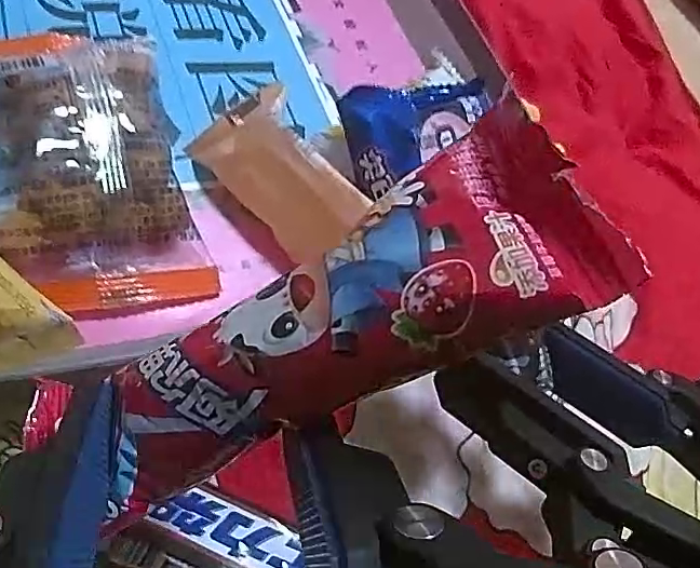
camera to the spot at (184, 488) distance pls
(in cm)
Roughly 11.2 centimeters from the viewpoint.
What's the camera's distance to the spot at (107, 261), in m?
Looks like 0.176 meters.
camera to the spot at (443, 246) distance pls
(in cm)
I'd say 8.9 centimeters.
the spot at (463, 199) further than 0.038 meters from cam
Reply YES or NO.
YES
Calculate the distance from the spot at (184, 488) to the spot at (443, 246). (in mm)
About 63 millimeters apart.
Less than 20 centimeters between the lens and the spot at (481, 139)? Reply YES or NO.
YES
